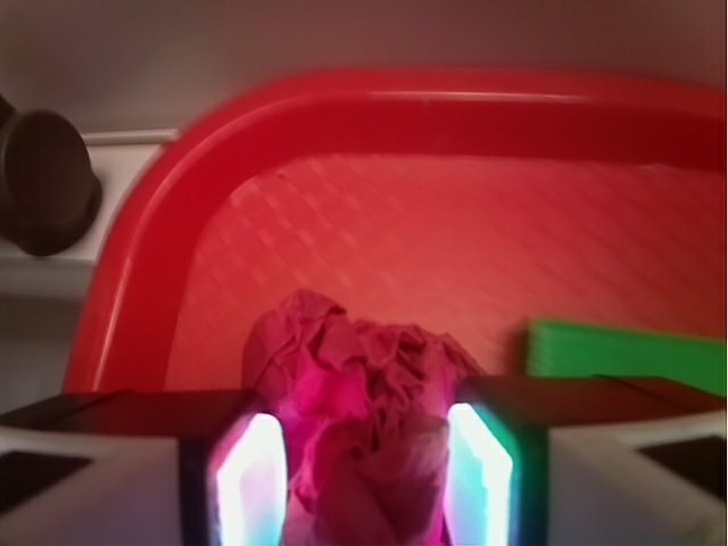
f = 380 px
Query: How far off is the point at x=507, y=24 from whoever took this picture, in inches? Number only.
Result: 3.6
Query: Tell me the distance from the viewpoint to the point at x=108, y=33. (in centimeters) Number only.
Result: 10.3
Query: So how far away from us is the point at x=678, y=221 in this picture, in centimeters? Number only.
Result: 9.5
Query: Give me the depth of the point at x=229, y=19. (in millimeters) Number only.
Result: 99
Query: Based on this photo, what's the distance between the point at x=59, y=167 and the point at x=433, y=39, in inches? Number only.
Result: 4.5
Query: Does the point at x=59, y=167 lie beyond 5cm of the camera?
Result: Yes
